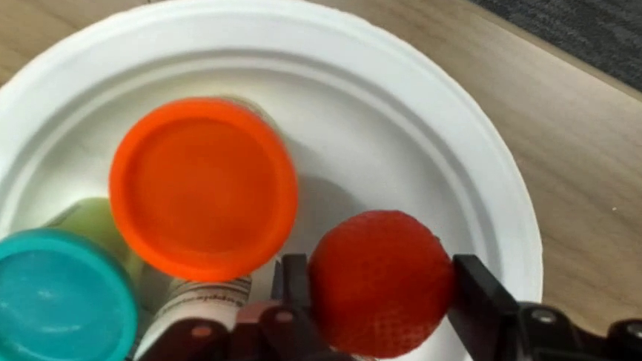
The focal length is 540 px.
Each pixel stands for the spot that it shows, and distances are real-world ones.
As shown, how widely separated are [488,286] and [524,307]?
14 millimetres

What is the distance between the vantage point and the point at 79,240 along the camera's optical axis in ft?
0.487

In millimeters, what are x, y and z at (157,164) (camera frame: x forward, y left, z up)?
(139, 43, 4)

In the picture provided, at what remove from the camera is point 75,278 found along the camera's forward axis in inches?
5.91

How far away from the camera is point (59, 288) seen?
151 mm

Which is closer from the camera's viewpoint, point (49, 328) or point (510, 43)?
point (49, 328)

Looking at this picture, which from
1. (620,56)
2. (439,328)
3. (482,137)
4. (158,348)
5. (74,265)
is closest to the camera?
(158,348)

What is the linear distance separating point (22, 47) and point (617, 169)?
0.215 metres

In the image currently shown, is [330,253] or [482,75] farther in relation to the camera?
[482,75]

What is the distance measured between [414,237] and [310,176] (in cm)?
5.4

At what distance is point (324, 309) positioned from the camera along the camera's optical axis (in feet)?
0.497

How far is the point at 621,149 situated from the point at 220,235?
150 mm

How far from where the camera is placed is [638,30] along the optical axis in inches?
49.21

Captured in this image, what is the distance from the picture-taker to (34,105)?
0.165m

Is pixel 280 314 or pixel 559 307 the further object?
pixel 559 307

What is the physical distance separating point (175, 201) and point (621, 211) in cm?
16.6

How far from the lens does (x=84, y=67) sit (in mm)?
163

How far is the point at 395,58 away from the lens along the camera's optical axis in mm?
170

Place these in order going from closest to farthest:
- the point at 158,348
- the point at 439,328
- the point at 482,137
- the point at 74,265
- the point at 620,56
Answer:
the point at 158,348
the point at 74,265
the point at 482,137
the point at 439,328
the point at 620,56

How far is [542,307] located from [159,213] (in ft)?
0.323

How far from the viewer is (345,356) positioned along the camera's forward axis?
0.331 feet

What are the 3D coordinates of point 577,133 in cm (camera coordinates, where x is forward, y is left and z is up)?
(20.2, -9.1, 1.7)

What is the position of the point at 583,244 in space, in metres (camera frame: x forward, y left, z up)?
(0.215, -0.100, -0.025)
